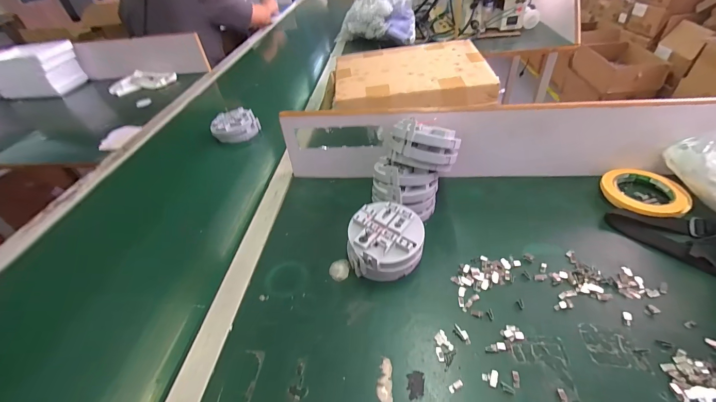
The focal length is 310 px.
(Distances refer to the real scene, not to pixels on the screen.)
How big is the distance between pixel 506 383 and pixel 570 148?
40.0cm

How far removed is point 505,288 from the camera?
402 mm

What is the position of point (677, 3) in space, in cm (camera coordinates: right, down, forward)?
(170.4, -105.5, 165.7)

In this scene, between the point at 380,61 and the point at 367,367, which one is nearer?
the point at 367,367

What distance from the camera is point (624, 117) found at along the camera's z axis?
0.48 meters

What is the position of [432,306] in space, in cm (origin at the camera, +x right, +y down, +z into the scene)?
(9.4, 13.3, 39.1)

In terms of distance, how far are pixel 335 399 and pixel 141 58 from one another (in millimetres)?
1497

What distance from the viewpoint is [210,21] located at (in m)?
1.45

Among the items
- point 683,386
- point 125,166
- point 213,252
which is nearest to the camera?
point 683,386

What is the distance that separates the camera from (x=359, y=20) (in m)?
1.16

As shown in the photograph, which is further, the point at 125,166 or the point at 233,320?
the point at 125,166

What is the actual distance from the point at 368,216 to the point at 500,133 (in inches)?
10.50

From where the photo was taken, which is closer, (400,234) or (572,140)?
(400,234)

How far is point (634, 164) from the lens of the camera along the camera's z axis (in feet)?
1.73

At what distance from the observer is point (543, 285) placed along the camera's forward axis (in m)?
0.40

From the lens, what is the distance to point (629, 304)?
0.37 meters

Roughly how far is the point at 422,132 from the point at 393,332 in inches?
10.51

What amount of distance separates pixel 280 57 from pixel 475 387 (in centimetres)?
183.1

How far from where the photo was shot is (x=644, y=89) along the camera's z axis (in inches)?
64.37

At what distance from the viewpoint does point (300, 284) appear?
435mm

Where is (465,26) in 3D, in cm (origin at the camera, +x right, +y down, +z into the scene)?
(39.9, -65.0, 115.7)

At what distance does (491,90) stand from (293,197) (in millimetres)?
483

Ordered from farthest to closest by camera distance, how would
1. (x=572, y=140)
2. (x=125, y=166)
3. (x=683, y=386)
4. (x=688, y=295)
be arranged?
1. (x=125, y=166)
2. (x=572, y=140)
3. (x=688, y=295)
4. (x=683, y=386)
